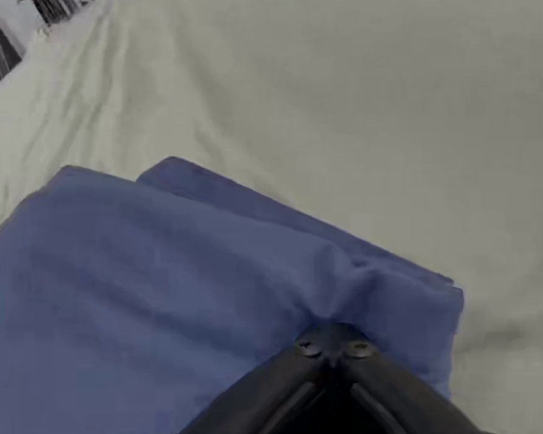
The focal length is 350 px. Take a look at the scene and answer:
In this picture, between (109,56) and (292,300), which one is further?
(109,56)

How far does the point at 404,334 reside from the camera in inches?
4.05

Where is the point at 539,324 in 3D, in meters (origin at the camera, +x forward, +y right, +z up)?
(0.091, 0.088, -0.040)

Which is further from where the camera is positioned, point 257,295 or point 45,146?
point 45,146

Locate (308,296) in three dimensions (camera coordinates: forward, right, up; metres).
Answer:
(0.118, 0.012, -0.027)

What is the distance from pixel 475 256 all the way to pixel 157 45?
1.256 feet

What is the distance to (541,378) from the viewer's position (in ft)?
0.272

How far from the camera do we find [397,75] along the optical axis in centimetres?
18.5

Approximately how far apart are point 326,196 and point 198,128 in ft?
0.366

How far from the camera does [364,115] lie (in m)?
0.176

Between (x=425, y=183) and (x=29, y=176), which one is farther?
(x=29, y=176)

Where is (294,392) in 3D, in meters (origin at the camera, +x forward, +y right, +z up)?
(0.079, 0.004, -0.043)

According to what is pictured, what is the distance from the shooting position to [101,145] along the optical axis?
261mm

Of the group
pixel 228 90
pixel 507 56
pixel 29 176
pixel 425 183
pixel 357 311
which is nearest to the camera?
pixel 357 311

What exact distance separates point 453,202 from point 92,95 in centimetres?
36.5

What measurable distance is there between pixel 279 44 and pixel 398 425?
0.265 metres

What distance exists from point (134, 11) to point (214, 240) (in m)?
0.567

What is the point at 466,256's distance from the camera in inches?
4.54

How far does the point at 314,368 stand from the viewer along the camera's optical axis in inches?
3.39

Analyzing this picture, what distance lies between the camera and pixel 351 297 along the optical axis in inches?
4.38

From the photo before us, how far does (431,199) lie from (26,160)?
1.268 feet

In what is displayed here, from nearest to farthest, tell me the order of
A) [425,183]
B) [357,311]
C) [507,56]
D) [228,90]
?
[357,311], [425,183], [507,56], [228,90]

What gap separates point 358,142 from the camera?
0.545 ft
